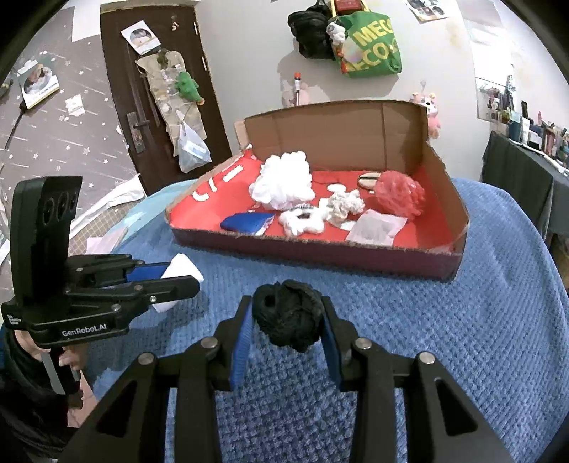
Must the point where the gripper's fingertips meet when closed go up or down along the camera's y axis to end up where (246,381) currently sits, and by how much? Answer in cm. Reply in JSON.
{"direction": "down", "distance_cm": 6.5}

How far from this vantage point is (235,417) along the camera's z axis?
0.118 meters

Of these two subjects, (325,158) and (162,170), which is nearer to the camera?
(325,158)

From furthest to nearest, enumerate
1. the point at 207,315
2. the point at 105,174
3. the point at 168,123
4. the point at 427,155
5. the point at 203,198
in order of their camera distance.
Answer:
the point at 168,123
the point at 105,174
the point at 203,198
the point at 427,155
the point at 207,315

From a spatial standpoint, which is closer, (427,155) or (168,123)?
(427,155)

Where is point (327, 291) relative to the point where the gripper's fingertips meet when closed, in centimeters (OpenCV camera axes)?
(3.8, 0.4, 6.5)

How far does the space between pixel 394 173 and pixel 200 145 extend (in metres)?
1.241

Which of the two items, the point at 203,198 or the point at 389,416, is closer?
the point at 389,416

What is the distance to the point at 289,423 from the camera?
0.110 meters

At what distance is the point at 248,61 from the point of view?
3.421 ft

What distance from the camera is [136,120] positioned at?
2.829 feet

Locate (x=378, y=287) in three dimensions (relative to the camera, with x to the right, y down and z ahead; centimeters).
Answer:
(8.6, 3.7, 18.3)

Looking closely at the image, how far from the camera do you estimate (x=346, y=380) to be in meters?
0.063

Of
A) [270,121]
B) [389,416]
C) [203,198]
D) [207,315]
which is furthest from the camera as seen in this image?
[270,121]

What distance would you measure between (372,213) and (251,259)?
0.156 metres

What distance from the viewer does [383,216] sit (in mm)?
238

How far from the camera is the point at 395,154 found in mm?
327

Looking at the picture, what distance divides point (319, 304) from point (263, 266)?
0.142 m

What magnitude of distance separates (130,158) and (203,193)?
0.958 m

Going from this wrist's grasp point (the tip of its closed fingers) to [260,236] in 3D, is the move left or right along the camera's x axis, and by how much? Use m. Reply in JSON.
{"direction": "left", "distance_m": 0.025}

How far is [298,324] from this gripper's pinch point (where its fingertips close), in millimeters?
29

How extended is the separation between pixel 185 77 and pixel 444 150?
1.609 m

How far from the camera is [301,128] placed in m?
0.372

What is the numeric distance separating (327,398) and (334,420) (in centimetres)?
1.8

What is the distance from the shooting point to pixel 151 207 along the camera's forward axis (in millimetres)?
524

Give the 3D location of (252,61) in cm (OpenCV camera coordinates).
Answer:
(-21.1, -121.8, 103.1)

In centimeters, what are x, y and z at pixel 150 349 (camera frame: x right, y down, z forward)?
(-13.6, 10.4, 17.3)
